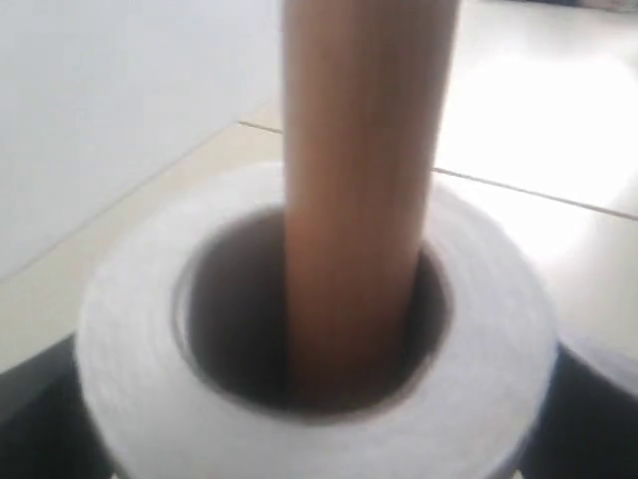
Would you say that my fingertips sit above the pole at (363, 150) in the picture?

no

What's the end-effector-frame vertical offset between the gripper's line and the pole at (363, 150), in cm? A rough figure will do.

up by 6 cm

